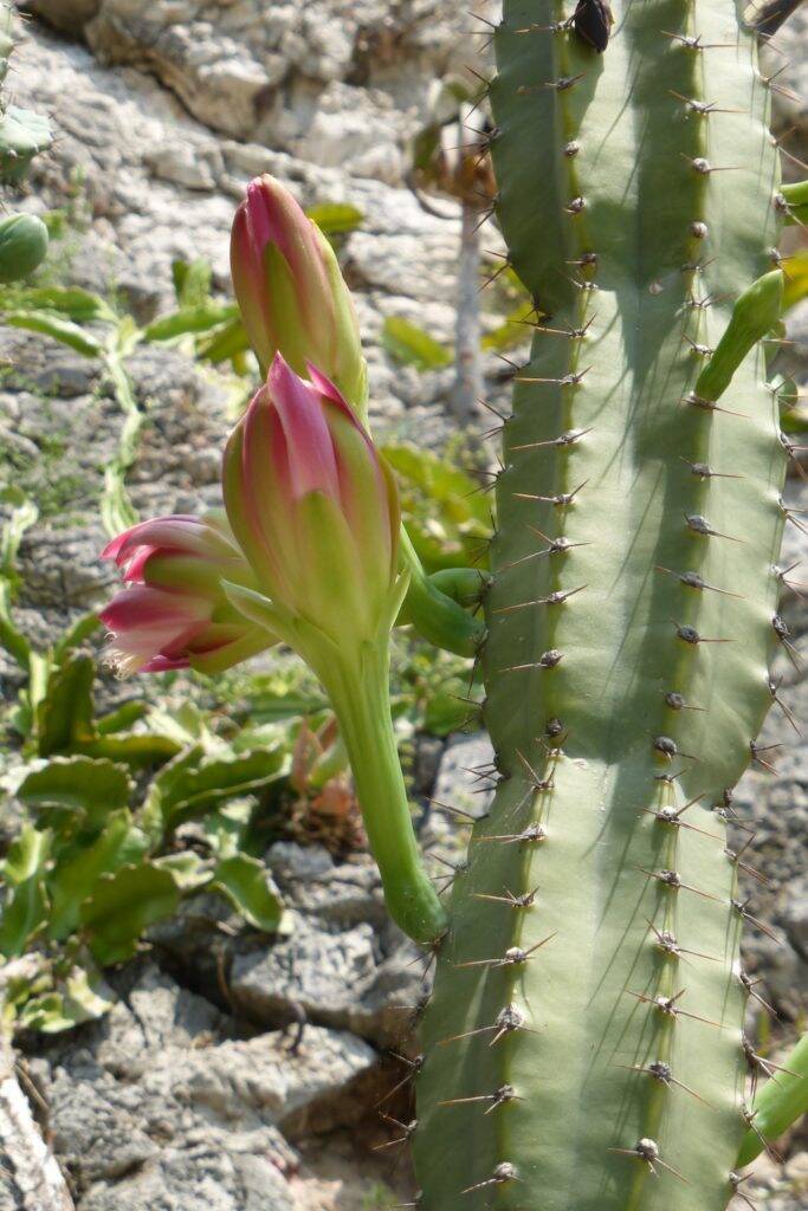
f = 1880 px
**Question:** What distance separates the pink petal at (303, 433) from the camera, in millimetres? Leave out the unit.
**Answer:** 508

